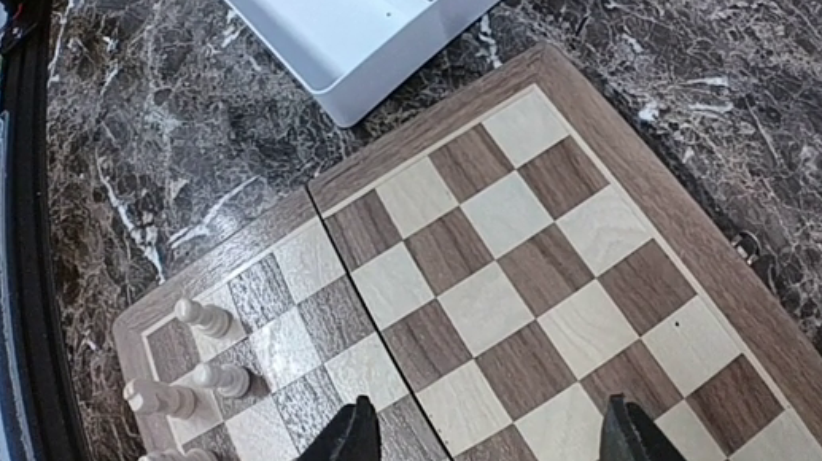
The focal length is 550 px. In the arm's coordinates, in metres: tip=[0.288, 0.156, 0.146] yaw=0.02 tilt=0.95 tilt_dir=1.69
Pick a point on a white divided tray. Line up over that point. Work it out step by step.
White divided tray: pixel (352, 29)
Spot straight below the gripper: (531, 427)
Offset right in the image ≈ -0.105 m
Offset up in the image ≈ 0.229 m
Image right, in the arm's axes = (cos(yaw), sin(yaw)) = (cos(0.02), sin(0.02)) = (1.000, 0.020)
Image up, in the arm's axes = (-sin(yaw), cos(yaw)) = (-0.020, 1.000)
Move = offset right * image right + offset up * image up = -0.105 * (1.000, 0.020) + 0.229 * (-0.020, 1.000) = (-0.110, 0.227) m
Target = tip + move = (0.288, 0.156) + (-0.110, 0.227) = (0.178, 0.383) m
Length of the move = sqrt((-0.110)^2 + 0.227^2) = 0.252 m
Lined up already (within 0.02 m)? 0.252 >= 0.02, so no
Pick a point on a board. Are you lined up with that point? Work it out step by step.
Board: pixel (504, 267)
Spot straight below the gripper: (531, 427)
Offset right in the image ≈ -0.010 m
Offset up in the image ≈ 0.066 m
Image right, in the arm's axes = (cos(yaw), sin(yaw)) = (cos(0.02), sin(0.02)) = (1.000, 0.020)
Image up, in the arm's axes = (-sin(yaw), cos(yaw)) = (-0.020, 1.000)
Move = offset right * image right + offset up * image up = -0.010 * (1.000, 0.020) + 0.066 * (-0.020, 1.000) = (-0.011, 0.066) m
Target = tip + move = (0.288, 0.156) + (-0.011, 0.066) = (0.277, 0.222) m
Length of the move = sqrt((-0.011)^2 + 0.066^2) = 0.067 m
Lined up (within 0.02 m)? 0.067 >= 0.02, so no
